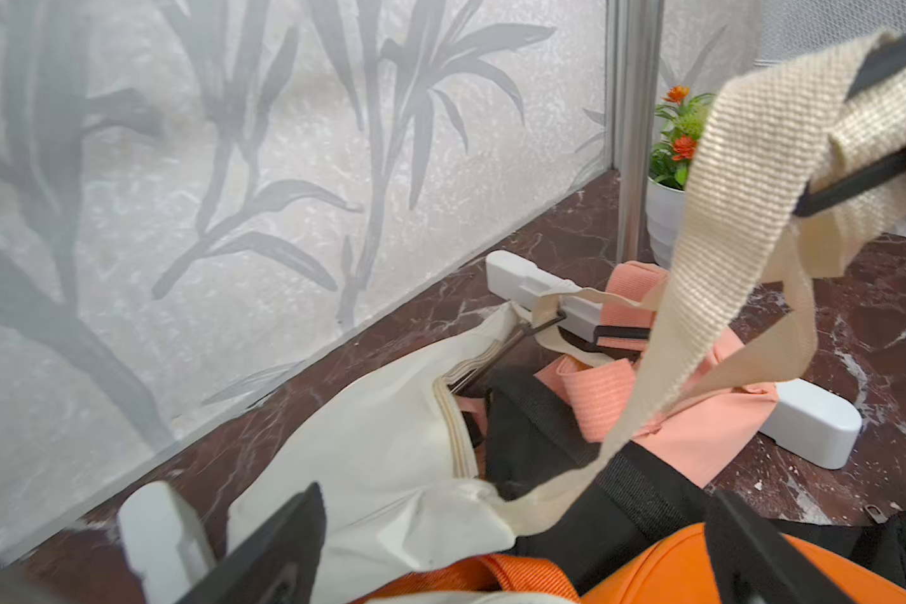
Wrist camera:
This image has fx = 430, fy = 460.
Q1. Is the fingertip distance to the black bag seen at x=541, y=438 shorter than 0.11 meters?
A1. no

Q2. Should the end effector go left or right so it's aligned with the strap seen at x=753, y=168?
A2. Confirmed: right.

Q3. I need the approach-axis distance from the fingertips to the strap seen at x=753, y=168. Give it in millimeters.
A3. About 32 millimeters.

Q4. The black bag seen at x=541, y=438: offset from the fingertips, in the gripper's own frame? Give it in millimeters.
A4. It's 17 millimeters to the right, 127 millimeters down and 137 millimeters forward in the gripper's frame.

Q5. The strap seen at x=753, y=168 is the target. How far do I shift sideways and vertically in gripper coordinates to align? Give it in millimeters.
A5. The sideways and vertical offset from the gripper's axis to the strap seen at x=753, y=168 is 53 millimeters to the right and 64 millimeters up.

